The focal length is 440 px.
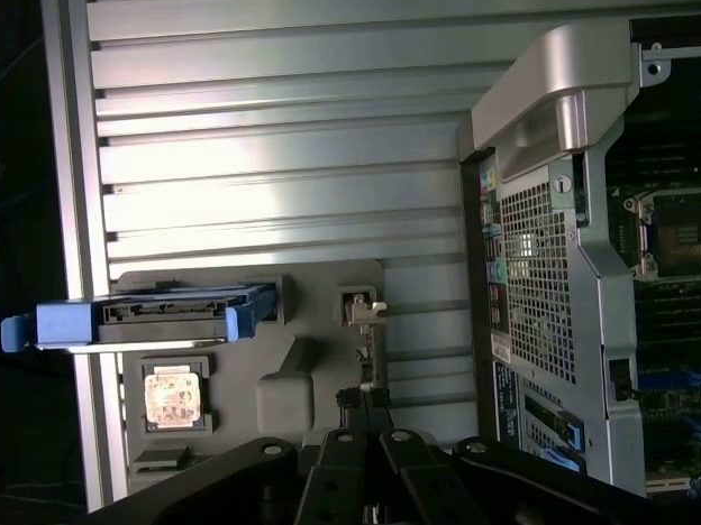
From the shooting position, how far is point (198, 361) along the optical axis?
35.2cm

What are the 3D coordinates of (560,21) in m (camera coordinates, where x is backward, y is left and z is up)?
(-0.372, -0.176, 0.203)

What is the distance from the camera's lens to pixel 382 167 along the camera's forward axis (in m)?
0.374

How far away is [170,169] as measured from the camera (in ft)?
1.216

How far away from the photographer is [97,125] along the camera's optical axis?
37.4 cm

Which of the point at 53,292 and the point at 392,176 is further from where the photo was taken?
the point at 53,292

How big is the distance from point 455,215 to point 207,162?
0.214m

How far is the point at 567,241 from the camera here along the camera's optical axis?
9.04 inches

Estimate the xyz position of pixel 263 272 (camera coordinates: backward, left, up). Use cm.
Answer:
(-36.7, 7.2, -0.8)

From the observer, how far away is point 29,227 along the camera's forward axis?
1.159m

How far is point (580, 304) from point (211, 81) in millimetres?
326

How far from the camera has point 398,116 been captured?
14.69 inches

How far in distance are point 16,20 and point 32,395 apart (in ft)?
3.373

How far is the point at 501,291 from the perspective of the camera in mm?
331

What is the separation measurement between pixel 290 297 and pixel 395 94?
191mm

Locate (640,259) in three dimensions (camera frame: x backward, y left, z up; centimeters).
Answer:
(-35.7, -23.5, 0.2)

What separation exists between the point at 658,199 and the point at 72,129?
0.489 metres

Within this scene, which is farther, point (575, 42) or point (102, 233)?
point (102, 233)

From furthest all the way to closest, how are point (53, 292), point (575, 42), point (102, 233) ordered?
point (53, 292) > point (102, 233) > point (575, 42)

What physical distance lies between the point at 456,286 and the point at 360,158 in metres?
0.135

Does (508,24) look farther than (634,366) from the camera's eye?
Yes

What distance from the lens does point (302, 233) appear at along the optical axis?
1.224 feet

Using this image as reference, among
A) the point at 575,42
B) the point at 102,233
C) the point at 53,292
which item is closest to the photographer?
the point at 575,42
